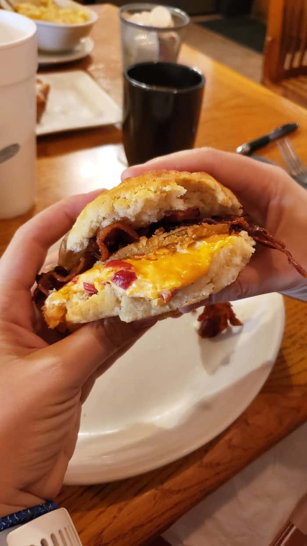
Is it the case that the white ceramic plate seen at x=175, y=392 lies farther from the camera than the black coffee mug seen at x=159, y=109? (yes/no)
no
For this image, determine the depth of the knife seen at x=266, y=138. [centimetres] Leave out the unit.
77.7
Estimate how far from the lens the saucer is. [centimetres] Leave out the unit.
91.7
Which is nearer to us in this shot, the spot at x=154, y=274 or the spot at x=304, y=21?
spot at x=154, y=274
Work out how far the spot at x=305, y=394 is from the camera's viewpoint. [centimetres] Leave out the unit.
52.3
